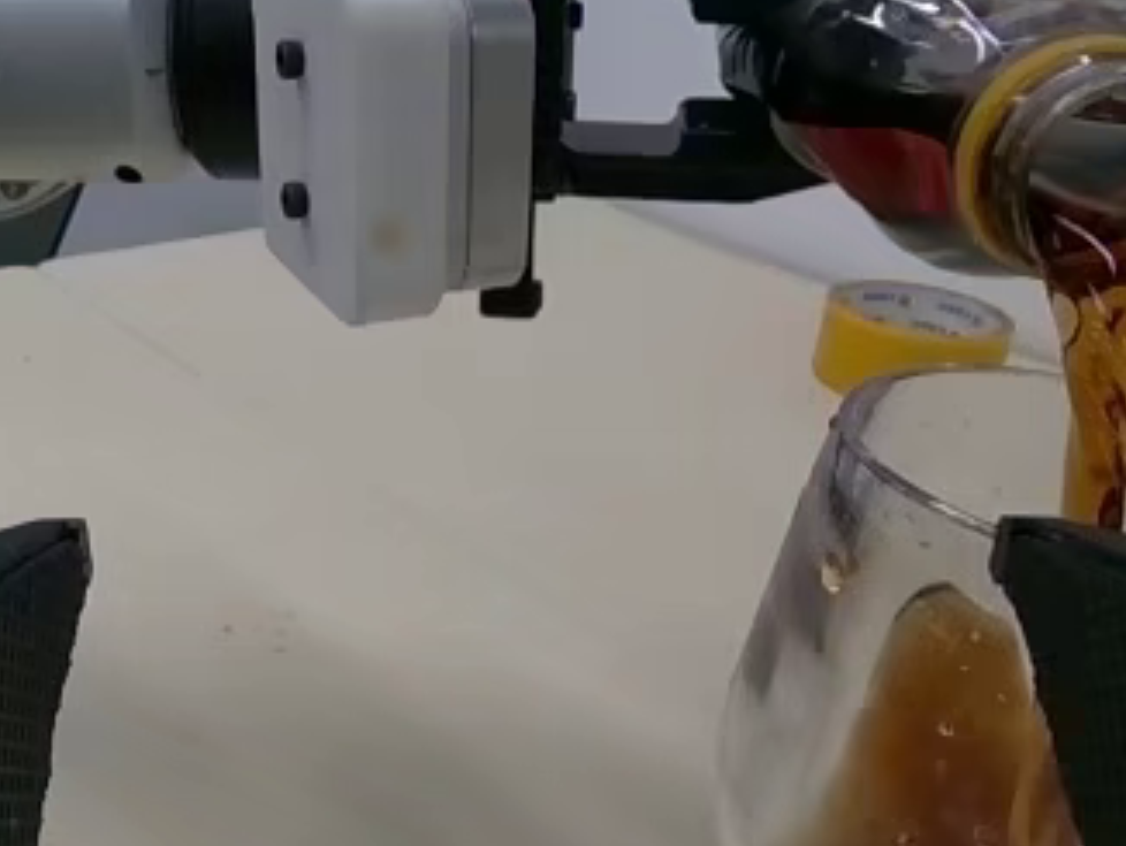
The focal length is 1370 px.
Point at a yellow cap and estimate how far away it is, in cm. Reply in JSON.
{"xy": [879, 326], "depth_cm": 59.5}
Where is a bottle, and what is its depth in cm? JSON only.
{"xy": [986, 77], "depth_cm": 17.0}
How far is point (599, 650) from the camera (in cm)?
40.9
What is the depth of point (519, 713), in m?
0.378
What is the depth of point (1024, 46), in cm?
16.8
